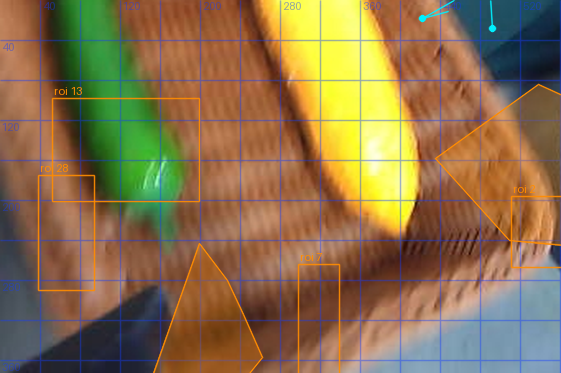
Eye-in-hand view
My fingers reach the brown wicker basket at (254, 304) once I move 5.2 centimetres to the left, 10.4 centimetres down and 15.3 centimetres forward.
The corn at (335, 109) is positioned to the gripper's left.
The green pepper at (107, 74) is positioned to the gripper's left.
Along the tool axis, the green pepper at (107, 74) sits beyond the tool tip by 17.3 centimetres.
